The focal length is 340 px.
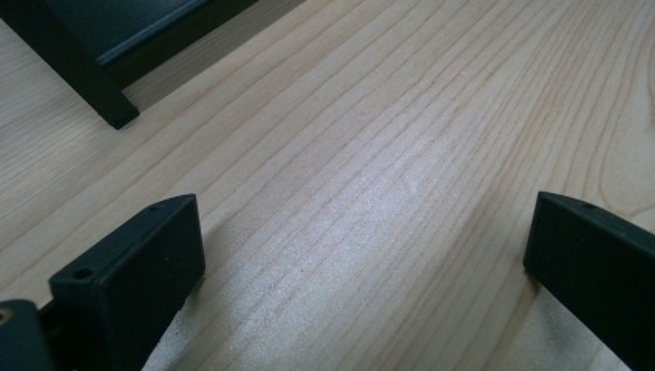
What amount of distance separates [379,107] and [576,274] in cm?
5.7

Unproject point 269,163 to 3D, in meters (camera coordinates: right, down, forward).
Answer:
(-0.014, -0.005, 0.081)

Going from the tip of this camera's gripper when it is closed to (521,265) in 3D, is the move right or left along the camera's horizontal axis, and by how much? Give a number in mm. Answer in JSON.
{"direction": "right", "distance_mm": 31}

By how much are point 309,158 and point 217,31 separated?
5.5 centimetres

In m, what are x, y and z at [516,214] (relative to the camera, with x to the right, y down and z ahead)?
(0.044, 0.007, 0.076)

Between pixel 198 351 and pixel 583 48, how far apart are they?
132mm

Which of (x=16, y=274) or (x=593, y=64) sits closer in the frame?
(x=16, y=274)

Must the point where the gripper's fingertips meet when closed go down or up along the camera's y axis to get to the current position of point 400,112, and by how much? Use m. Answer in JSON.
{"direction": "up", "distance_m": 0.026}

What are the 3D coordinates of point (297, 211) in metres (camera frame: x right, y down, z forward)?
(-0.006, 0.006, 0.076)

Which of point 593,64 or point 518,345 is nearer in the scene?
point 518,345

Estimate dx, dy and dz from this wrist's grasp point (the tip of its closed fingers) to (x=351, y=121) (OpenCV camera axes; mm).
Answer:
(-4, -23, -25)

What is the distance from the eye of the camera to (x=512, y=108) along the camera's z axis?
0.091 metres

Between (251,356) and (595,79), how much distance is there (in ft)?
0.382

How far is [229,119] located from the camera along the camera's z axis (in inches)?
3.43

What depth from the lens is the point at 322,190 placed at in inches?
3.08

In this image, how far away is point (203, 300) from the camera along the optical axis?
6.6 cm

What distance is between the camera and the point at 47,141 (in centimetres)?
8.4

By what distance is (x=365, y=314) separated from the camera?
6.6 centimetres

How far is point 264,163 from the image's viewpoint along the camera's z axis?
0.266ft

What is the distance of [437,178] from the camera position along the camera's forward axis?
0.080 metres

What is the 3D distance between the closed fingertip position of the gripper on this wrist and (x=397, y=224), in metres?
0.038

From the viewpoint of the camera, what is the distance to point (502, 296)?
6.8 centimetres

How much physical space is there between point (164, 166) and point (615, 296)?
89mm

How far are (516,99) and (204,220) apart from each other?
8.8 centimetres
